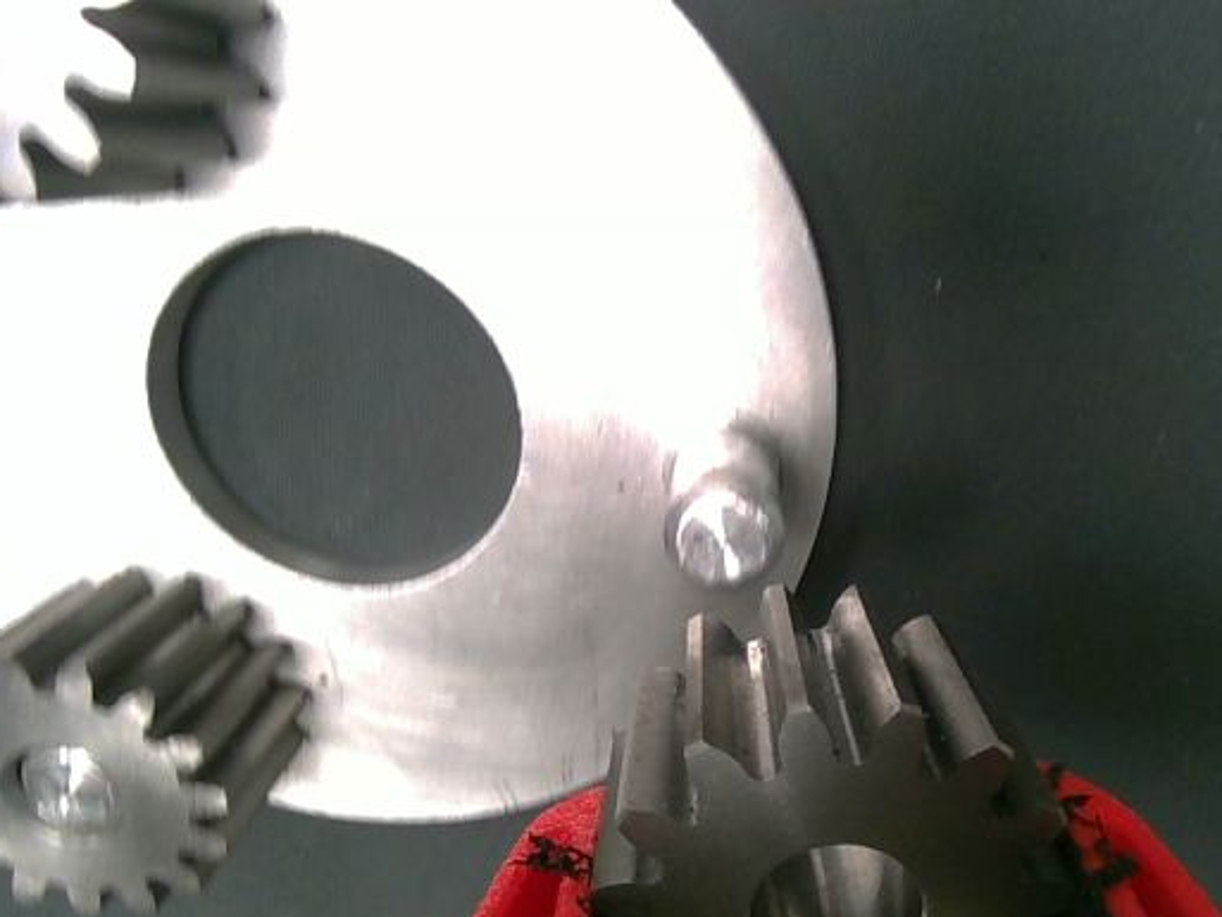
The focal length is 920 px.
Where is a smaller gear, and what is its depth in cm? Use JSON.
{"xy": [136, 725], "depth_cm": 11.5}
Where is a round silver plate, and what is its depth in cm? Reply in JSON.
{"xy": [558, 156], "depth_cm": 11.3}
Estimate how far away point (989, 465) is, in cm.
13.7
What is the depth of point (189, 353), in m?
0.128
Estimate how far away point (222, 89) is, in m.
0.101
